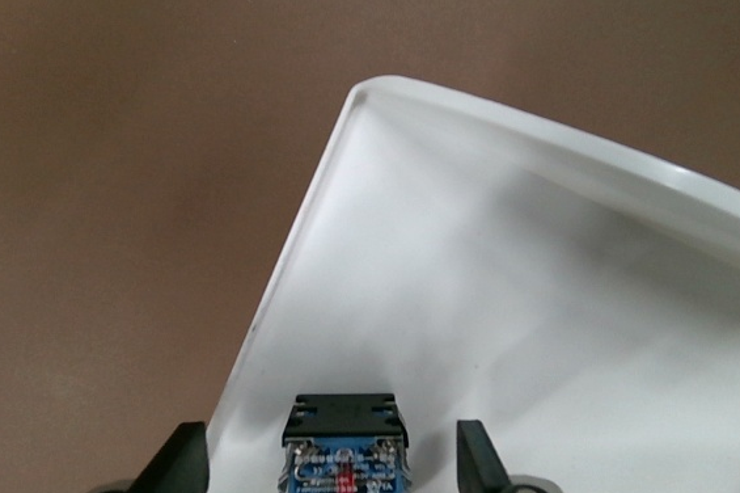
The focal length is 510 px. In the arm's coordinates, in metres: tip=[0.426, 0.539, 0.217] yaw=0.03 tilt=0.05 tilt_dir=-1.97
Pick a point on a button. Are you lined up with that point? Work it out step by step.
Button: pixel (341, 476)
Where the gripper would land: (331, 435)
Offset right in the image ≈ 0.004 m
Offset up in the image ≈ 0.003 m
Image right, in the arm's axes = (cos(yaw), sin(yaw)) = (cos(0.03), sin(0.03)) = (1.000, 0.030)
Image up, in the arm's axes = (-sin(yaw), cos(yaw)) = (-0.030, 1.000)
Move = offset right × image right + offset up × image up = 0.004 × (1.000, 0.030) + 0.003 × (-0.030, 1.000) = (0.004, 0.003) m
Target = tip + move = (0.426, 0.539) + (0.004, 0.003) = (0.430, 0.542) m
Length of the move = √(0.004² + 0.003²) = 0.005 m
Lined up (within 0.02 m)? 0.005 < 0.02, so yes
